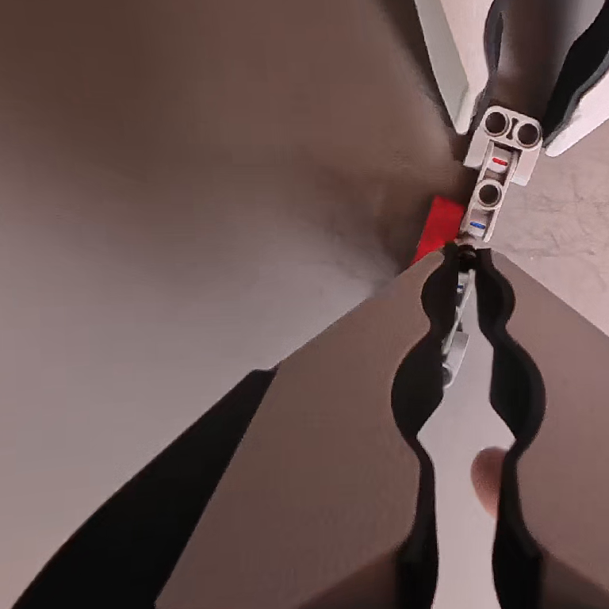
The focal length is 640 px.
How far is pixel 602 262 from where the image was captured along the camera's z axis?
0.503 feet

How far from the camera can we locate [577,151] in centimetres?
14.7

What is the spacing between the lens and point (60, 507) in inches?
8.19

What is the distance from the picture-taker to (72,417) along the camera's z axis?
198 mm

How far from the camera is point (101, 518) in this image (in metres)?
0.083

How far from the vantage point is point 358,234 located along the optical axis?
16.6 centimetres

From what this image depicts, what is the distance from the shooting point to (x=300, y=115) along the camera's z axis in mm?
160

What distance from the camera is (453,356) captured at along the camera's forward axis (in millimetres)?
164

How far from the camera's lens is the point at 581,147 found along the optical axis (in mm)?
146
